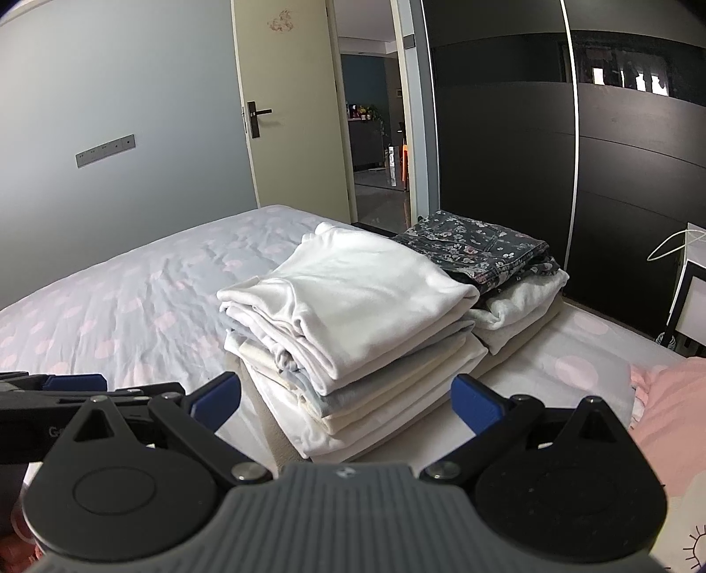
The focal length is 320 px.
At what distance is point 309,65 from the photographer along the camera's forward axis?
1837 millimetres

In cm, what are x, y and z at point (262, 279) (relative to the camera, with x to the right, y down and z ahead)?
(-12.1, -2.7, 45.7)

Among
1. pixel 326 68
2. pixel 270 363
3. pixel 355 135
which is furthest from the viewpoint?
pixel 355 135

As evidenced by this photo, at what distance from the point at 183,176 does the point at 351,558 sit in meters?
2.21

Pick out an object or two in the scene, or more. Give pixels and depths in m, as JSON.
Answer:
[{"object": "floral dark garment", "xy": [480, 251], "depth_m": 0.470}]

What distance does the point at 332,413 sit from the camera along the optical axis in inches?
11.49

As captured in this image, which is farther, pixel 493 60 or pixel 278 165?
pixel 278 165

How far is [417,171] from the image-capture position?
5.721 ft

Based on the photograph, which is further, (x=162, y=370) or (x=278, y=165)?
(x=278, y=165)

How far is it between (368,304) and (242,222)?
1097mm

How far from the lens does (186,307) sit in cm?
67.8

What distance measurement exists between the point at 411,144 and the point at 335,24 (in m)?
1.24

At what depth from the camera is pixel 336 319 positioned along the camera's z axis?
0.32 metres

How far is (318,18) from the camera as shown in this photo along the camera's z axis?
1.72 metres

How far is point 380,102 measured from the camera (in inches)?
179.19

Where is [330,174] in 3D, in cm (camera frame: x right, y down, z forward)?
(-12.3, -88.8, 225.3)

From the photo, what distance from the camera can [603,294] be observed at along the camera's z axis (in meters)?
1.14

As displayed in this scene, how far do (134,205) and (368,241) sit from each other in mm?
1932
